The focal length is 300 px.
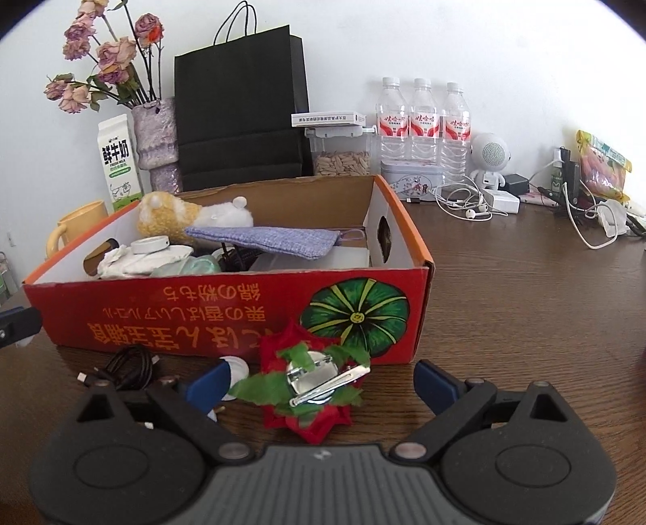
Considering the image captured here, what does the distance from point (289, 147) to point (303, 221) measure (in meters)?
0.201

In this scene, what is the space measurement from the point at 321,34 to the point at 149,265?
552 millimetres

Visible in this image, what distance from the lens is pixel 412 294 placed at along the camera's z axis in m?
0.149

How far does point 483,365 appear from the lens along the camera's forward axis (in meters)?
0.174

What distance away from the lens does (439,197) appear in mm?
465

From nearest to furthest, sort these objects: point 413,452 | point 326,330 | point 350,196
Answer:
point 413,452 < point 326,330 < point 350,196

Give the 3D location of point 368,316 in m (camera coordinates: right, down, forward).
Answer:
(0.023, 0.013, 0.158)

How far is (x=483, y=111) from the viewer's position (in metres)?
0.469

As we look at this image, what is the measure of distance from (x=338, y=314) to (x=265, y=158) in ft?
1.418

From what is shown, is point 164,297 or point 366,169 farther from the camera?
point 366,169

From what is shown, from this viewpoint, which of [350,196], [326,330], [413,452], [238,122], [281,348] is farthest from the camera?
[238,122]

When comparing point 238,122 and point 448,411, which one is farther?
point 238,122

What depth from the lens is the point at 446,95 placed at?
455 millimetres

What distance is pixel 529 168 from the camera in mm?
510

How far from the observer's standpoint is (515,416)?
0.061 meters

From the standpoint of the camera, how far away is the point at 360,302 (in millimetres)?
152

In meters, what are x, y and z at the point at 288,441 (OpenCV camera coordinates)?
(-0.018, 0.078, 0.141)

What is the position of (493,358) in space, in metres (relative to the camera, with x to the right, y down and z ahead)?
(0.115, 0.046, 0.178)

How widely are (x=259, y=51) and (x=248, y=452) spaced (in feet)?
1.852

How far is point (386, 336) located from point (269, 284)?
0.233ft

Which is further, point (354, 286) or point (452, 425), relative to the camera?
point (354, 286)

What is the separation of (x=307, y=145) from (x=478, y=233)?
326mm

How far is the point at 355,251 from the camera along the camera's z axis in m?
0.222
